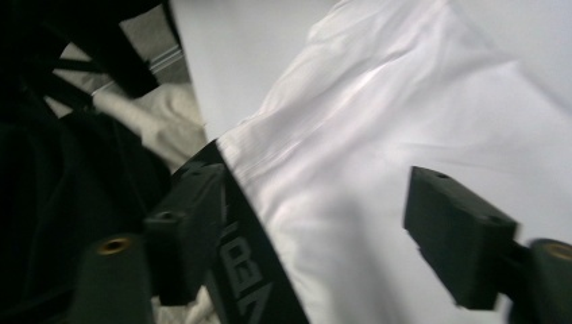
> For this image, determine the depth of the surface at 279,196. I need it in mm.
~187 millimeters
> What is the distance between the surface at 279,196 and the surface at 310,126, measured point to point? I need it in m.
~0.050 meters
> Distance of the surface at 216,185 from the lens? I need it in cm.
~9.4 centimeters
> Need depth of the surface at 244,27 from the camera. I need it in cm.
~25.4 centimeters
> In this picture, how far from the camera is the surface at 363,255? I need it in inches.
~6.3 inches
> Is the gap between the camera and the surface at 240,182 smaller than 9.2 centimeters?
nope
